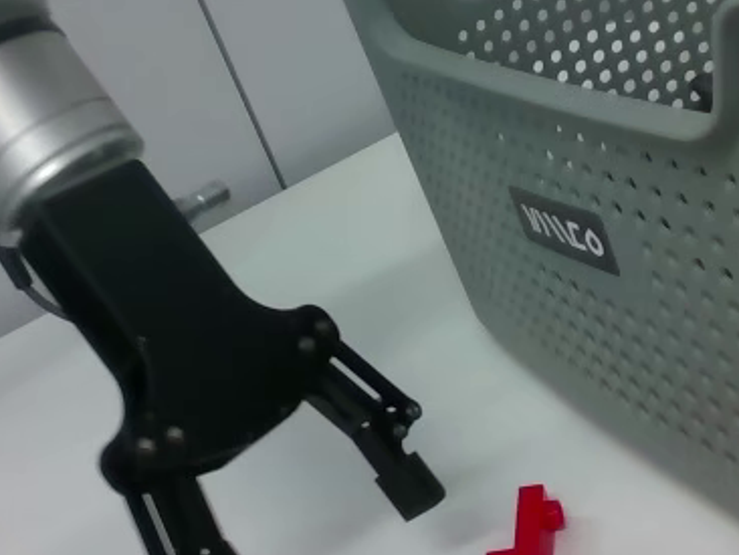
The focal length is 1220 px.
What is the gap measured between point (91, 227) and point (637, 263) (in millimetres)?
164

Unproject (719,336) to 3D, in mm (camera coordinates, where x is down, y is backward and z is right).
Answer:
(16, -341, 96)

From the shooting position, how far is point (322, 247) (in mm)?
703

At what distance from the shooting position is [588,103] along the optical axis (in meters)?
0.328

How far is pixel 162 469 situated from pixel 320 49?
1.631 ft

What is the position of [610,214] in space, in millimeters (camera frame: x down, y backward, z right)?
(-18, -354, 69)

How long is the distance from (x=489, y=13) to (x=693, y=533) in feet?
0.821

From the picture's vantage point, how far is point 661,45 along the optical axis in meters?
0.587

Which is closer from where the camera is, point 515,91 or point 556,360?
point 515,91

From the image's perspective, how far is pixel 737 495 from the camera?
0.387 meters

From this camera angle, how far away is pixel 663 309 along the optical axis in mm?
360

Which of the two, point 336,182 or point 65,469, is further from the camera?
point 336,182

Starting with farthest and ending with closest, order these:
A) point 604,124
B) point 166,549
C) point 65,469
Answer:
point 65,469 > point 166,549 > point 604,124

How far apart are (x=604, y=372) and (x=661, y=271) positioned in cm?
8.3

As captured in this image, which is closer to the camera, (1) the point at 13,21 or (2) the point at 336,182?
(1) the point at 13,21

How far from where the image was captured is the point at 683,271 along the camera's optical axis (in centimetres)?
33.6

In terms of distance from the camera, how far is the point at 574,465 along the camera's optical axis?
45.8 centimetres

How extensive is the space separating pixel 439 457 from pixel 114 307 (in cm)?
17.6

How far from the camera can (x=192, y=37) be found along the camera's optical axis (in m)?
0.778

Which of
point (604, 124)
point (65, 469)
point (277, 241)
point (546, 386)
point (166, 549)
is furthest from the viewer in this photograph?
point (277, 241)

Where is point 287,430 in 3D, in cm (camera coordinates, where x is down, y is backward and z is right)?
(6.9, -55.1, -3.7)

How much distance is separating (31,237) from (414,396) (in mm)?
210

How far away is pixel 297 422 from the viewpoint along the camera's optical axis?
21.74 inches
